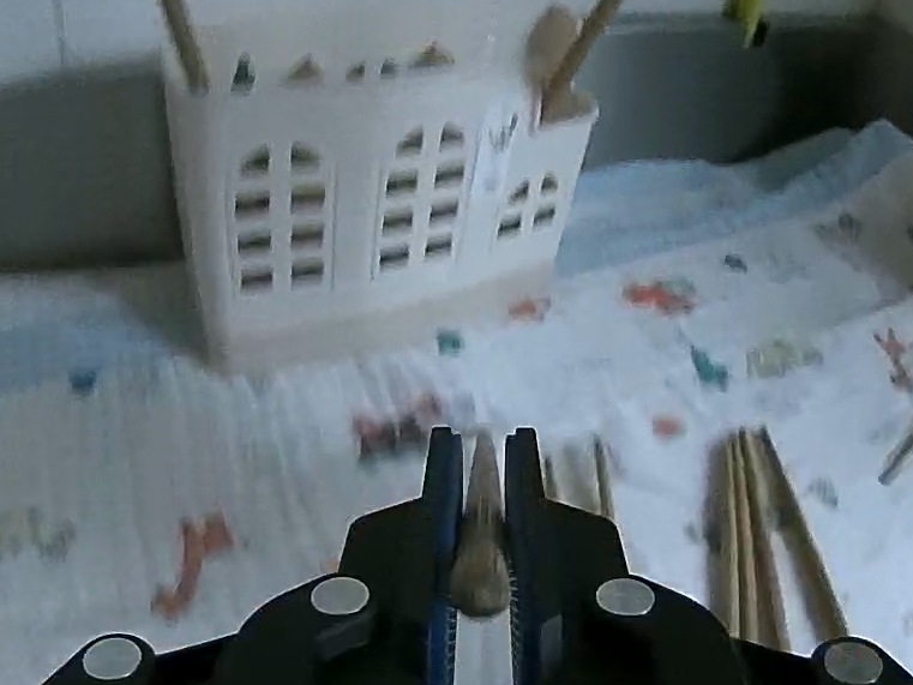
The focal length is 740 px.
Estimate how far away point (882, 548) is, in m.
0.279
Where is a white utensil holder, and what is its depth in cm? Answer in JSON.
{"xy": [370, 194], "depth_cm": 29.5}
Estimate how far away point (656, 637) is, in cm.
7.3
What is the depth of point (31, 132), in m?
0.307
